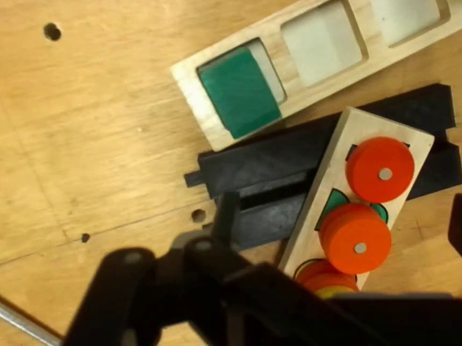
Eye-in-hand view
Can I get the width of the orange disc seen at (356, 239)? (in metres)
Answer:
About 0.037 metres
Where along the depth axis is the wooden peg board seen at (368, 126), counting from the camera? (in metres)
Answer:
About 0.214 metres
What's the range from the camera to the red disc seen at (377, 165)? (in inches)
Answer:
About 8.2 inches
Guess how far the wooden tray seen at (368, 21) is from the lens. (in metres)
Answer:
About 0.219 metres
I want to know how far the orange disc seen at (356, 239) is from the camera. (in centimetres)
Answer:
About 21.2 centimetres
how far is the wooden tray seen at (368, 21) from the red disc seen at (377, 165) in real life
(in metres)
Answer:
About 0.080 metres
